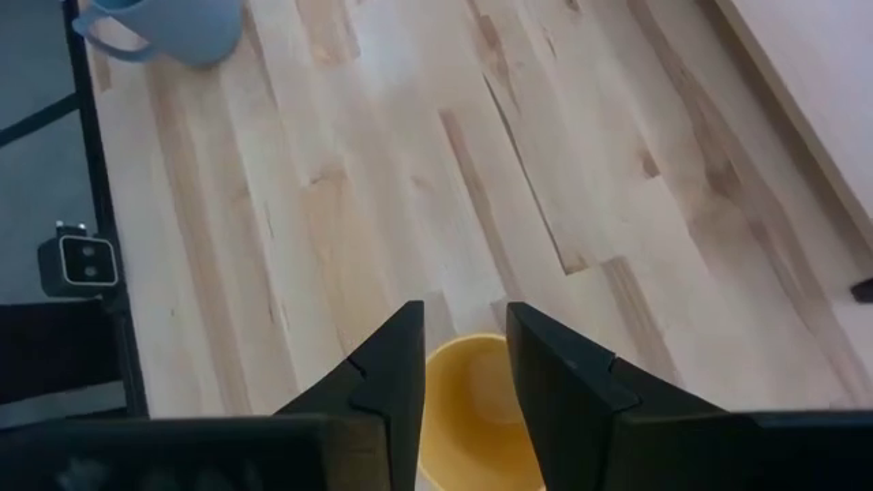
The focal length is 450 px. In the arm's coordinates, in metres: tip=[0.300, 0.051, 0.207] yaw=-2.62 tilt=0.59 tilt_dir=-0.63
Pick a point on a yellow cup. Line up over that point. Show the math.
Yellow cup: pixel (468, 431)
Going straight down, the gripper lands at: (531, 323)
Offset right in the picture ≈ -0.044 m
Offset up in the picture ≈ -0.074 m
Picture right, in the arm's axes = (cos(yaw), sin(yaw)) = (cos(-2.62), sin(-2.62)) = (-0.867, -0.498)
Picture up, in the arm's axes = (-sin(yaw), cos(yaw)) = (0.498, -0.867)
Move = offset right × picture right + offset up × picture up = -0.044 × (-0.867, -0.498) + (-0.074) × (0.498, -0.867) = (0.001, 0.086) m
New position = tip + move = (0.300, 0.051) + (0.001, 0.086) = (0.301, 0.137) m
Distance to move = √(0.001² + 0.086²) = 0.086 m
Lined up before moving (within 0.02 m)? 0.086 ≥ 0.02, so no
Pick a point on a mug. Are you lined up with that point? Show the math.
Mug: pixel (188, 29)
Going straight down, the gripper lands at: (531, 323)
Offset right in the picture ≈ -0.267 m
Offset up in the picture ≈ 0.238 m
Picture right, in the arm's axes = (cos(yaw), sin(yaw)) = (cos(-2.62), sin(-2.62)) = (-0.867, -0.498)
Picture up, in the arm's axes = (-sin(yaw), cos(yaw)) = (0.498, -0.867)
Move = offset right × picture right + offset up × picture up = -0.267 × (-0.867, -0.498) + 0.238 × (0.498, -0.867) = (0.350, -0.073) m
New position = tip + move = (0.300, 0.051) + (0.350, -0.073) = (0.650, -0.022) m
Distance to move = √(0.350² + (-0.073)²) = 0.358 m
Lined up (within 0.02 m)? 0.358 ≥ 0.02, so no
